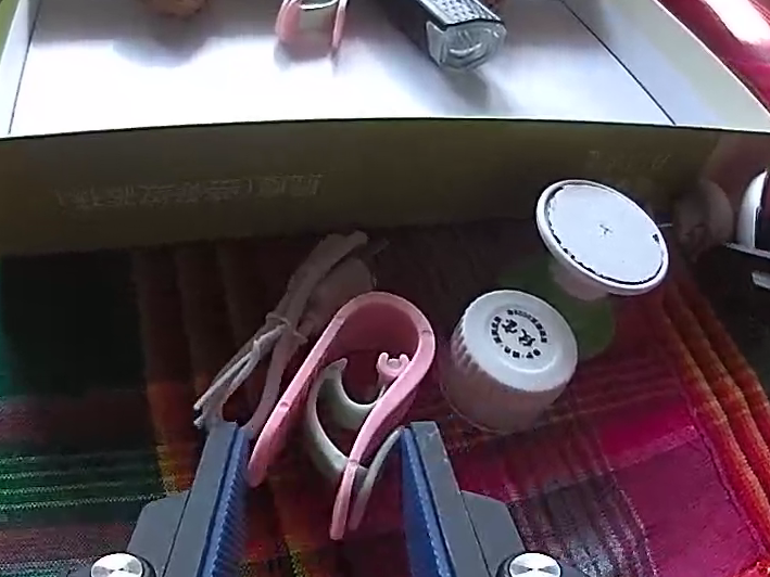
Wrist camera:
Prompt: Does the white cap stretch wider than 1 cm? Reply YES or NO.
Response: YES

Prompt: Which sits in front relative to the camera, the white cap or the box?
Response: The white cap is nearer.

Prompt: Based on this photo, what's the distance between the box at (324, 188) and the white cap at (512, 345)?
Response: 5.6 cm or so.

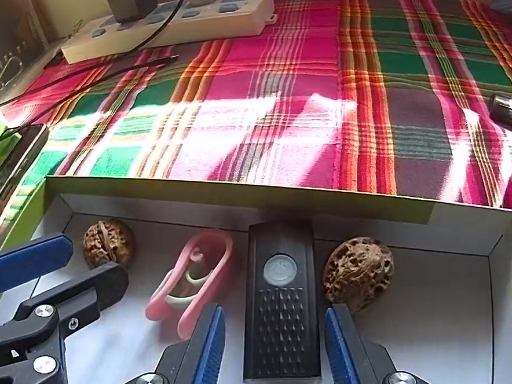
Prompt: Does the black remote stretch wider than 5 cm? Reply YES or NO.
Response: NO

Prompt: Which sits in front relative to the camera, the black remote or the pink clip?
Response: The black remote is nearer.

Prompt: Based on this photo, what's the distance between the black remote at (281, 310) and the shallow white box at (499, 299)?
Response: 9.2 cm or so.

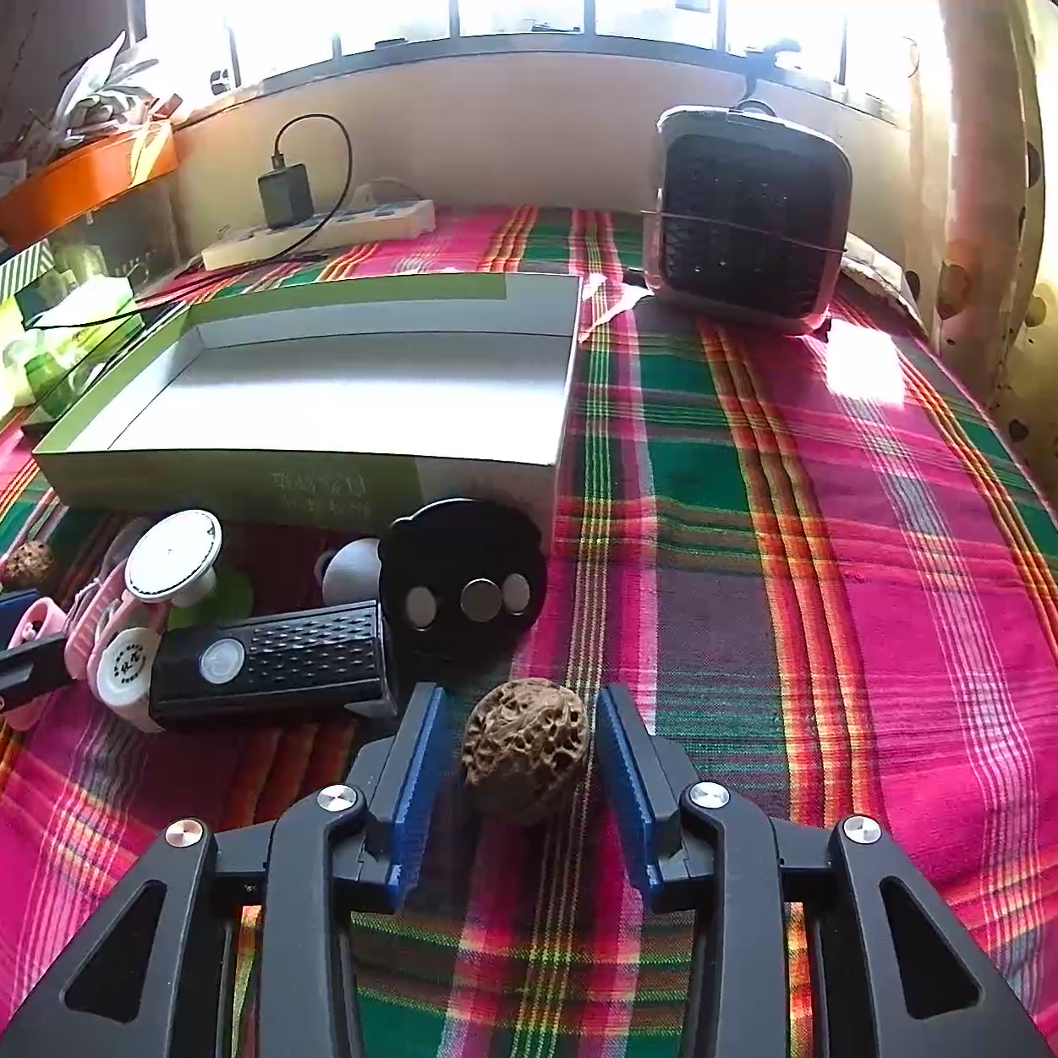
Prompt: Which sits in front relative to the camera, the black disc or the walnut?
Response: The walnut is nearer.

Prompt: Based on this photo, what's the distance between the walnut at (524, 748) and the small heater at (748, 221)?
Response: 27.7 cm or so.

